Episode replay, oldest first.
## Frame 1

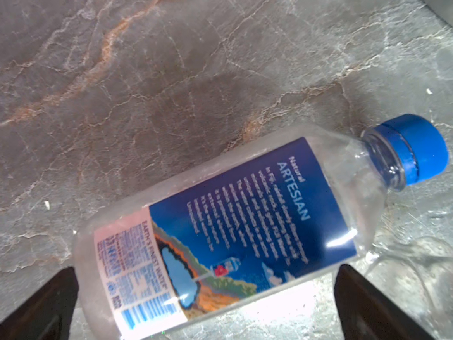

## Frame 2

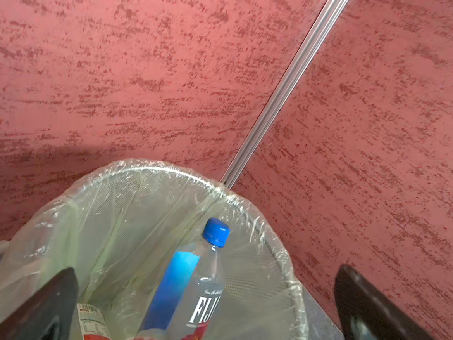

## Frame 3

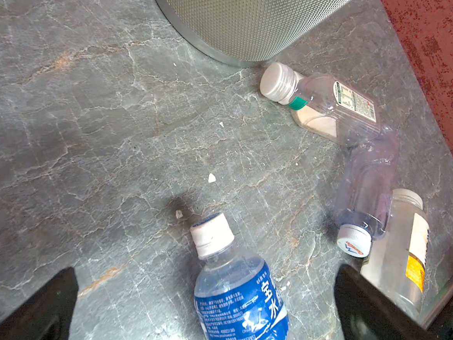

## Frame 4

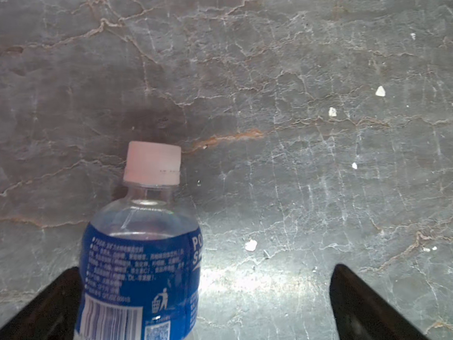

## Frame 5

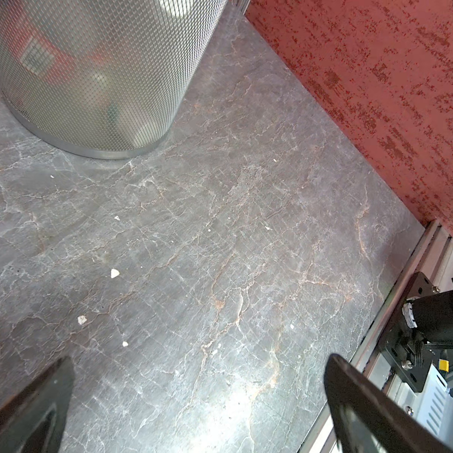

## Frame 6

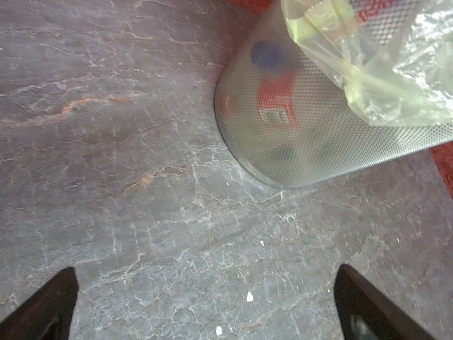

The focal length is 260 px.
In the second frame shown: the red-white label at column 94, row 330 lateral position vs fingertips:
left 5.5 inches
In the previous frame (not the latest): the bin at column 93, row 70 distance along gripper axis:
7.6 inches
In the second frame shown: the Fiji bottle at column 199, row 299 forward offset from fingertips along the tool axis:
3.7 inches
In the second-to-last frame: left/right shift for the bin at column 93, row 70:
left 3.4 inches
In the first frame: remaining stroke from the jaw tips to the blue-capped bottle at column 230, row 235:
0.7 inches
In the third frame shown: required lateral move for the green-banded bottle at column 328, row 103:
right
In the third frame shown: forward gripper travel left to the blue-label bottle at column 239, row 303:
1.9 inches
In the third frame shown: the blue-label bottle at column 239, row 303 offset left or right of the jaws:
right 0.9 inches
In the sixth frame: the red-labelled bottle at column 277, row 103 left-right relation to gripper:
right
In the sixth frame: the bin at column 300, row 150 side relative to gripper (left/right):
right
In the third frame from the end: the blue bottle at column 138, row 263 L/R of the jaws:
left
